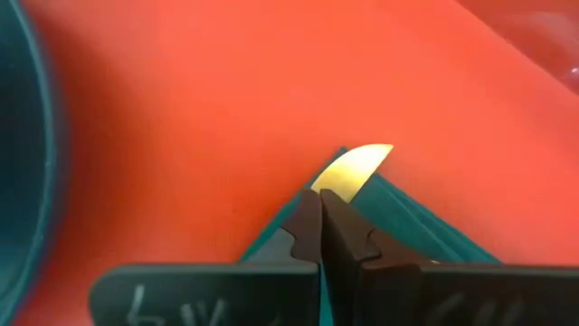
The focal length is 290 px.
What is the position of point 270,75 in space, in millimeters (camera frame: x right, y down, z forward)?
(-8, -36, 120)

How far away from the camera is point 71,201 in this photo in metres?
0.12

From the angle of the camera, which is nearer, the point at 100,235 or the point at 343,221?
the point at 343,221

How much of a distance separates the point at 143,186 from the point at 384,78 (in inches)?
4.26

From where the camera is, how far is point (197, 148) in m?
0.12

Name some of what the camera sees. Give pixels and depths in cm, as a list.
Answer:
- golden utensil [355, 167]: 11.7 cm
- red tray floor [181, 109]: 12.0 cm

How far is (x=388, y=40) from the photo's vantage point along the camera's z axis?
0.12m

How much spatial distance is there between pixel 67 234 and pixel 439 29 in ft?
0.57

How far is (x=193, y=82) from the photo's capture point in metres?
0.12

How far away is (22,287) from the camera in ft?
0.38

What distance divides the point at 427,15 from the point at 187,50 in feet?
0.33

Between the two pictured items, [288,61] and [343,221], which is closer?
[343,221]

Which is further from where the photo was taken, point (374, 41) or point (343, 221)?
point (374, 41)

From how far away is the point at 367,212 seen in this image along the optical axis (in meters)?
0.12

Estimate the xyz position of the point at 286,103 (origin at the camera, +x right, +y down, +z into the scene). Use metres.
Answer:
(-0.001, -0.024, 0.120)

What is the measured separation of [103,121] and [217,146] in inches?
1.93

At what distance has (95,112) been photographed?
0.397 feet

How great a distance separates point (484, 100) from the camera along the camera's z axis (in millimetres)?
118
